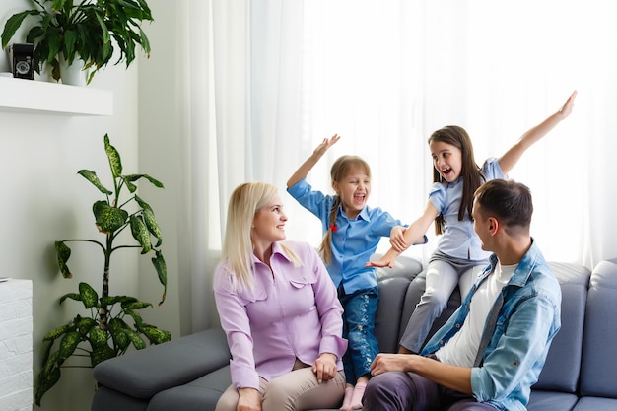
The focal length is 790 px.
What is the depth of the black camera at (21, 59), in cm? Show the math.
Edge pixels: (22, 43), (22, 78)
True size ~ 14.8 cm
Size in the image = 78 - 43 = 35 px
Depth = focal length * true size / size in the image = 790 * 14.8 / 35 = 334.1 cm
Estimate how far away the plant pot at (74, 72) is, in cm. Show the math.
Edge pixels: (77, 56), (77, 86)
True size ~ 13.1 cm
Size in the image = 86 - 56 = 30 px
Depth = focal length * true size / size in the image = 790 * 13.1 / 30 = 345.0 cm
